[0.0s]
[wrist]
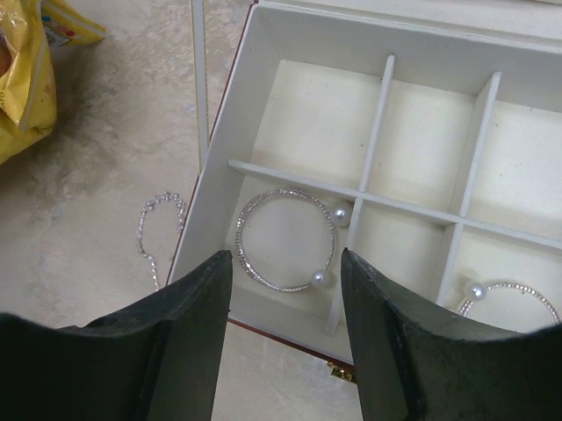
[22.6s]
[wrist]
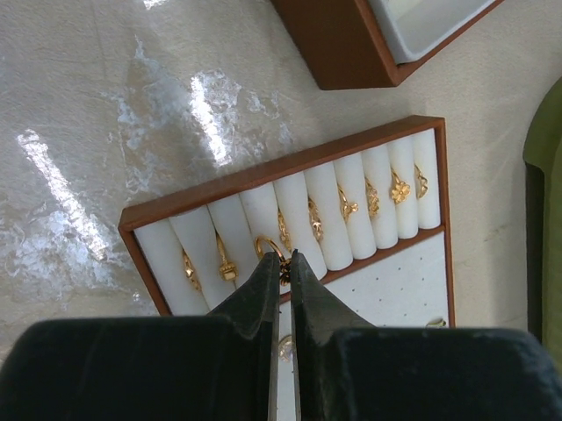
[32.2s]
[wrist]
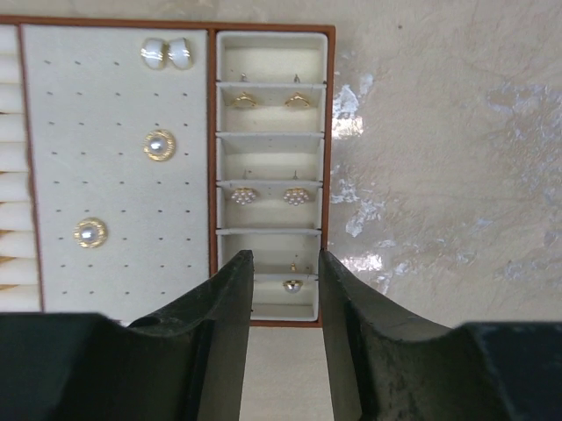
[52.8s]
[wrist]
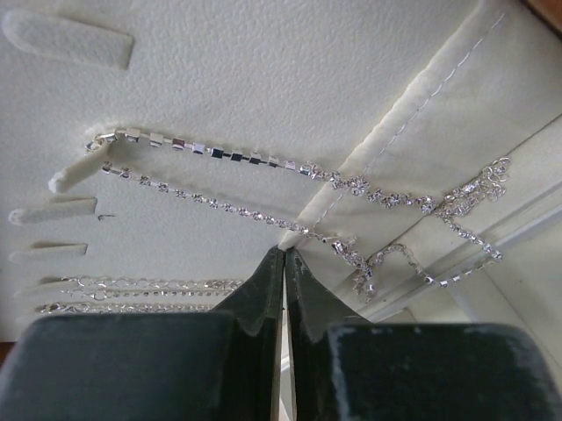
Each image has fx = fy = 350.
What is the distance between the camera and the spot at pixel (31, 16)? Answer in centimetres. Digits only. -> 6.7
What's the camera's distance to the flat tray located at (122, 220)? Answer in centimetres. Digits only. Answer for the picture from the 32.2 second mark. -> 17.6
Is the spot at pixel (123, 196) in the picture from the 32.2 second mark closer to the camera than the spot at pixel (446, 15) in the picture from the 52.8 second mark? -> No
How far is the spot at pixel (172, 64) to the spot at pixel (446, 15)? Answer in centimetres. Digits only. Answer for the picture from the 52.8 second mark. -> 6.4
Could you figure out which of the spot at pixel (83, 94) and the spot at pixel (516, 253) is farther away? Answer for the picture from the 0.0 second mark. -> spot at pixel (83, 94)
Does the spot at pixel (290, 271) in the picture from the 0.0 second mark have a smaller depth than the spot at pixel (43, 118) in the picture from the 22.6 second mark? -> No
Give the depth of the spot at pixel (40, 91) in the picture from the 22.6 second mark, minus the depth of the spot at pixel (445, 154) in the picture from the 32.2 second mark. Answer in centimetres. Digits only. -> -7.2
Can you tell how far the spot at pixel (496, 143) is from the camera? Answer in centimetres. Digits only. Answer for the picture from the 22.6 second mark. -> 21.5
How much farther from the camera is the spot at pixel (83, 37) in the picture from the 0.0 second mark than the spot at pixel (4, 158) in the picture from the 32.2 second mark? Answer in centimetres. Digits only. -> 9.2
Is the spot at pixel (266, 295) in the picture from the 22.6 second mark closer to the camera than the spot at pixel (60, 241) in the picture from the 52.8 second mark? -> Yes
